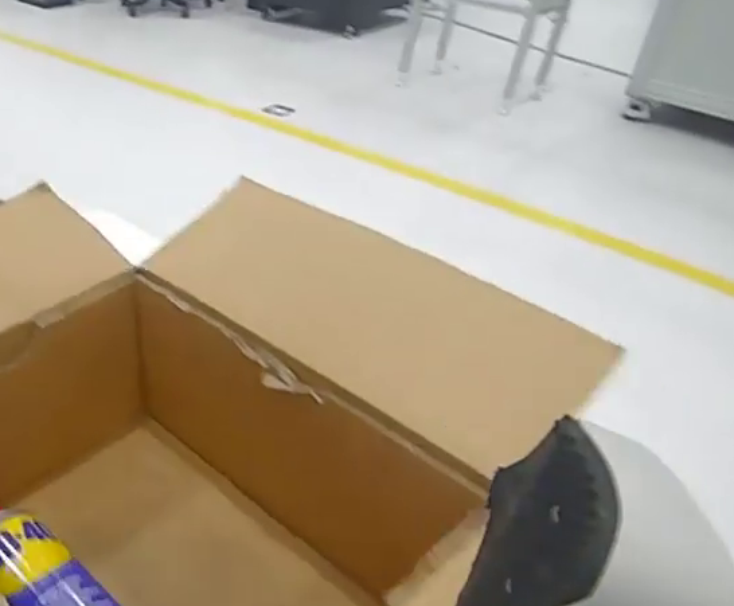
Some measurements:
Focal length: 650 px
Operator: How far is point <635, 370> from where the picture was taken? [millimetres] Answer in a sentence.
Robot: Point <635, 370> appears at a camera distance of 1848 mm.
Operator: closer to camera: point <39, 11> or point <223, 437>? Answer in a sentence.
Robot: Of point <39, 11> and point <223, 437>, the lower depth value goes to point <223, 437>.
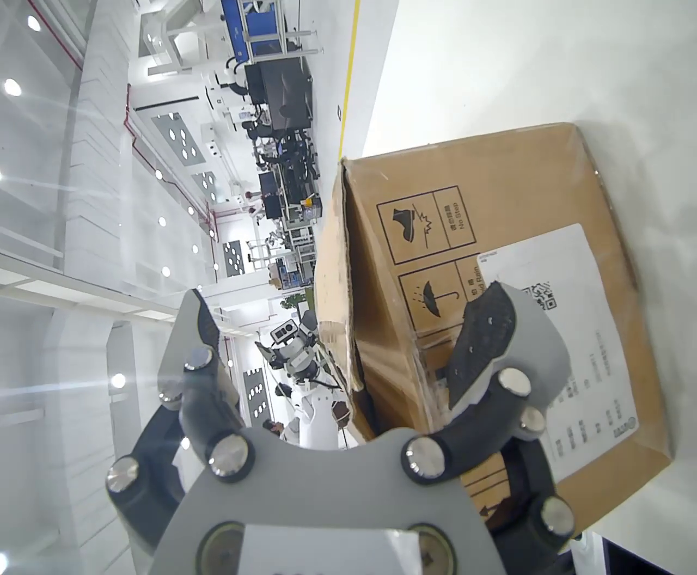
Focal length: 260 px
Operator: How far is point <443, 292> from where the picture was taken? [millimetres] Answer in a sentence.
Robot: Point <443, 292> appears at a camera distance of 132 mm.
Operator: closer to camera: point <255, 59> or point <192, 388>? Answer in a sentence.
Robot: Of point <255, 59> and point <192, 388>, the lower depth value goes to point <192, 388>.
